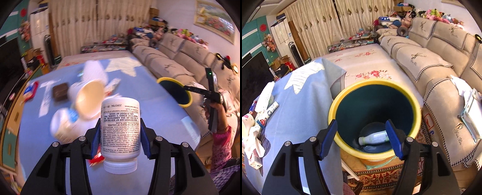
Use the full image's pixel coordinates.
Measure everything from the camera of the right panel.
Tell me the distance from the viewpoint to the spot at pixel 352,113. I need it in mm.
320 mm

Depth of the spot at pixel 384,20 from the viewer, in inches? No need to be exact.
56 in

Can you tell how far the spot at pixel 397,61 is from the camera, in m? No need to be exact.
1.12 m

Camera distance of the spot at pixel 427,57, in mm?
700 mm

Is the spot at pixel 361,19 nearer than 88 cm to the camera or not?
no

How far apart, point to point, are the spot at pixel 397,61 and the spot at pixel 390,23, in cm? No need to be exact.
117 cm

